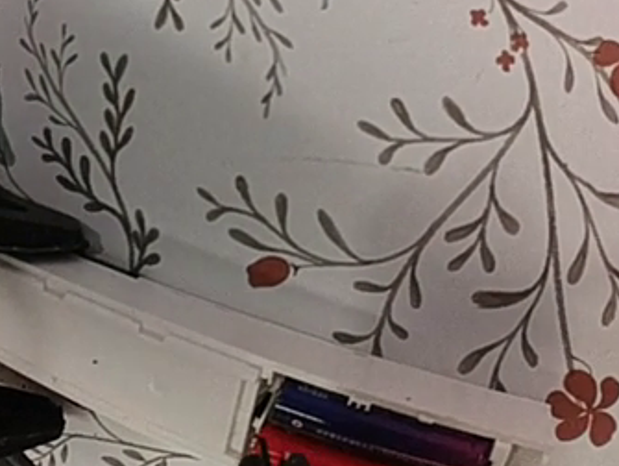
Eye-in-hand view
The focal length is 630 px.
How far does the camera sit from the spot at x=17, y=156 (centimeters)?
16.1 cm from the camera.
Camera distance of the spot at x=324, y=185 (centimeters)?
Estimated at 13.7 cm.
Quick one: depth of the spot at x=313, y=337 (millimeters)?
It's 139 mm away.
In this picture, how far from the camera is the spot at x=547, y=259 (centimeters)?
Somewhere near 12.6 cm.
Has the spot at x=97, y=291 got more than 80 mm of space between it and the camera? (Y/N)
Y
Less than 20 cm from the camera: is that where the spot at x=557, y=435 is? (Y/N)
Y
